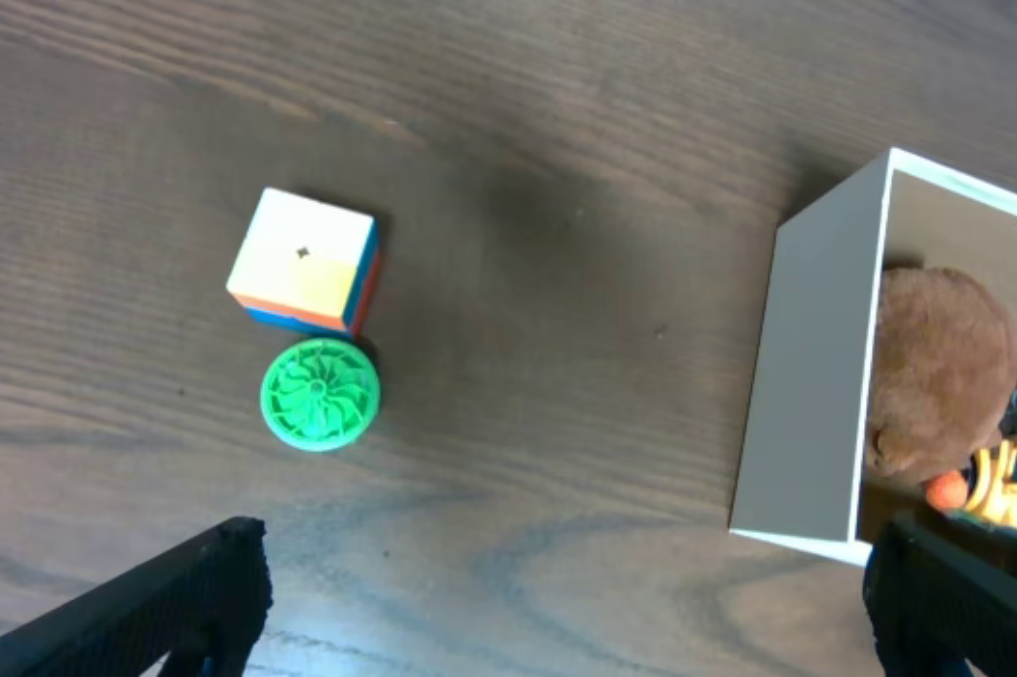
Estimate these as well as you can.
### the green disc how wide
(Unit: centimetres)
Roughly 5.1 centimetres

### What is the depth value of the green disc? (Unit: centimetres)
Roughly 28.2 centimetres

